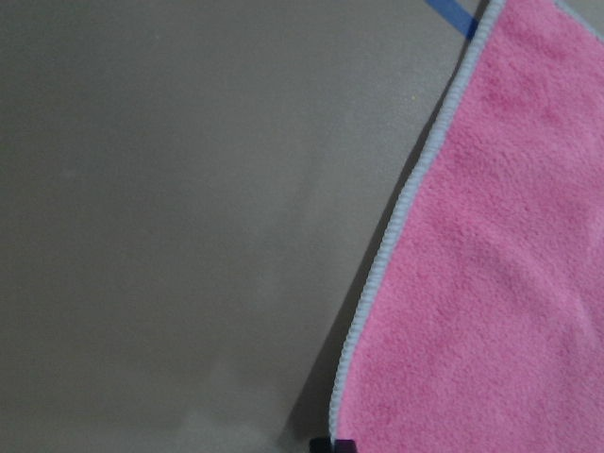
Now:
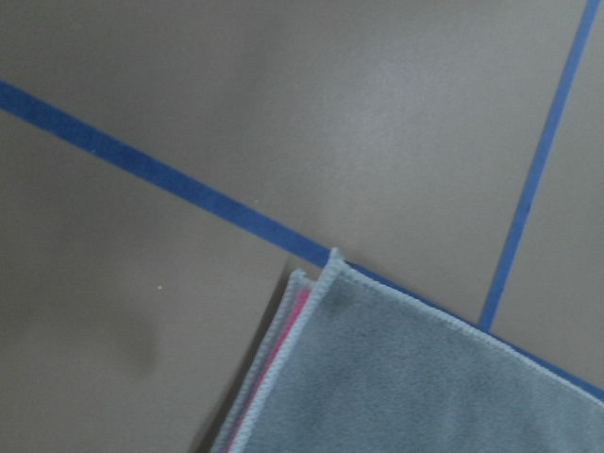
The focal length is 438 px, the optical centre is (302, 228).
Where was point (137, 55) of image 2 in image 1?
out of view
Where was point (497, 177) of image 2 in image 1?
out of view
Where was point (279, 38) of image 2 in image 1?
out of view
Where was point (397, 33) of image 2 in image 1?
out of view
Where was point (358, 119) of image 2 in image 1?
out of view
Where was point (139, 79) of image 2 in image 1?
out of view
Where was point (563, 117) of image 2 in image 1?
out of view
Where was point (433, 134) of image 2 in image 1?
out of view
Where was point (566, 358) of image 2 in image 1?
out of view
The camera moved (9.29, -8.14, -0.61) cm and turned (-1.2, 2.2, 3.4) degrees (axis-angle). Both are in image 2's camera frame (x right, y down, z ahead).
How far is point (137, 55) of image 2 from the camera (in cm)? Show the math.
Same point in image 1: out of view, so can't triangulate
Estimated depth ≈ 18.5 cm
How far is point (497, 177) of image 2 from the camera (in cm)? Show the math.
Same point in image 1: out of view, so can't triangulate
Estimated depth ≈ 25.5 cm
